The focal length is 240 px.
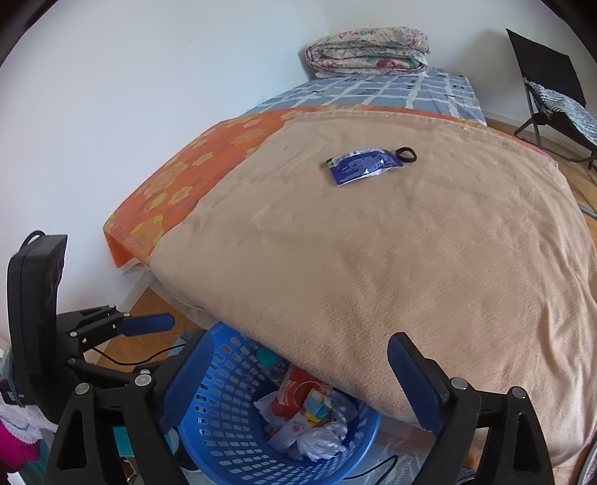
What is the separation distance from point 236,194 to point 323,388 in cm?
33.9

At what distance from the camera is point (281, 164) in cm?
40.9

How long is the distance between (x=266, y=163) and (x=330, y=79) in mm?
1129

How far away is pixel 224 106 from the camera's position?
0.933 m

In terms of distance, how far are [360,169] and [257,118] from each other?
592 mm

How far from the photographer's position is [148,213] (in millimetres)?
503

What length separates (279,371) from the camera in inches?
13.34

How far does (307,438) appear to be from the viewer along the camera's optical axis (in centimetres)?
27.3

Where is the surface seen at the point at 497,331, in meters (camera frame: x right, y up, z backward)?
(0.177, -0.073, -0.147)

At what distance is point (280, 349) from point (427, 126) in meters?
0.481

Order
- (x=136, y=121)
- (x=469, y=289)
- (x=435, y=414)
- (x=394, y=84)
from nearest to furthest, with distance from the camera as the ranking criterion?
1. (x=435, y=414)
2. (x=469, y=289)
3. (x=136, y=121)
4. (x=394, y=84)

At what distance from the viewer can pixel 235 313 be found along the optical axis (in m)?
0.238

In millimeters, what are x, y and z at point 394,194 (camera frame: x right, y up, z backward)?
(121, 63, -286)

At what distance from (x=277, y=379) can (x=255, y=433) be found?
13.8cm

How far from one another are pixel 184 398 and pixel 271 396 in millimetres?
375

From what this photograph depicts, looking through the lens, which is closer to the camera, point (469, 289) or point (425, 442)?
point (469, 289)

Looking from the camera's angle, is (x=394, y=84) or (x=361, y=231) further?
(x=394, y=84)

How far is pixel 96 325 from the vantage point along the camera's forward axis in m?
0.143

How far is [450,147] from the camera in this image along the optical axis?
33.7 cm

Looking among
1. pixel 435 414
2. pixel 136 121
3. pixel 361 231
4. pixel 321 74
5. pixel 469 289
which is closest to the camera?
pixel 435 414

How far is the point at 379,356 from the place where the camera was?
0.170 m

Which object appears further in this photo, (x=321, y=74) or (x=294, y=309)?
(x=321, y=74)

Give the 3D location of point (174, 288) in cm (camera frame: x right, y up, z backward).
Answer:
(-17.8, -6.2, -30.7)
